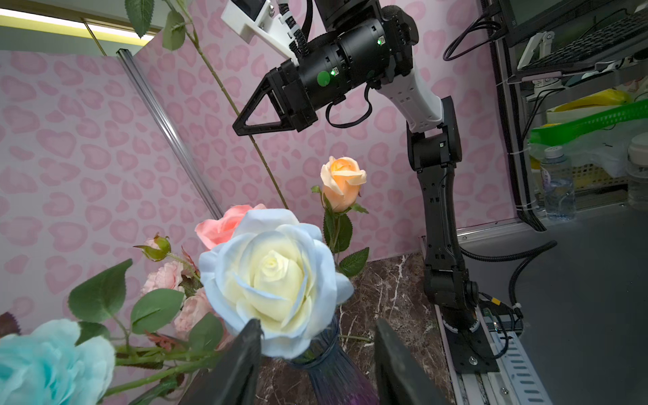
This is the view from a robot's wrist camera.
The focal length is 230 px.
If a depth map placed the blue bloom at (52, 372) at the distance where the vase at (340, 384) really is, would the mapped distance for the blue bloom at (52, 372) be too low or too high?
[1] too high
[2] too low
1
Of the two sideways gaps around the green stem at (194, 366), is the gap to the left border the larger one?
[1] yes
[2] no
2
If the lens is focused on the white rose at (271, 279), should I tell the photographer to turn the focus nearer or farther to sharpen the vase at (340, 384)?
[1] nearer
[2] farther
2
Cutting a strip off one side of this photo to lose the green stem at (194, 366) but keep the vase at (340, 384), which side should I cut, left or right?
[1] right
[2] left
2
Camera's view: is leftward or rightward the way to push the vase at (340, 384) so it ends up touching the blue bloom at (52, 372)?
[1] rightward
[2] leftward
2
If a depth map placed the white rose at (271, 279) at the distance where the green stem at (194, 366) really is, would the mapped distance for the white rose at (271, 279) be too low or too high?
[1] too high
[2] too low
1
